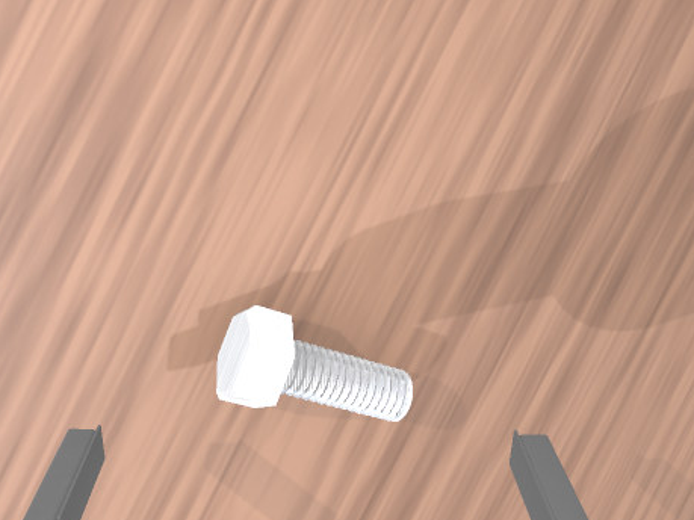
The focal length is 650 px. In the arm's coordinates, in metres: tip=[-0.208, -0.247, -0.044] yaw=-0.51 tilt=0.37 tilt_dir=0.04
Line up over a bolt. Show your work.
Bolt: pixel (310, 374)
Spot straight below the gripper: (263, 371)
Offset right in the picture ≈ 0.009 m
Offset up in the picture ≈ 0.007 m
Picture right, in the arm's axes = (cos(yaw), sin(yaw)) = (cos(-0.51), sin(-0.51)) = (0.873, -0.488)
Picture up, in the arm's axes = (-sin(yaw), cos(yaw)) = (0.488, 0.873)
Move = offset right × picture right + offset up × picture up = 0.009 × (0.873, -0.488) + 0.007 × (0.488, 0.873) = (0.011, 0.002) m
Goal = tip + move = (-0.208, -0.247) + (0.011, 0.002) = (-0.197, -0.245) m
Distance to move = √(0.011² + 0.002²) = 0.011 m
Lined up already (within 0.02 m)? 0.011 < 0.02, so yes
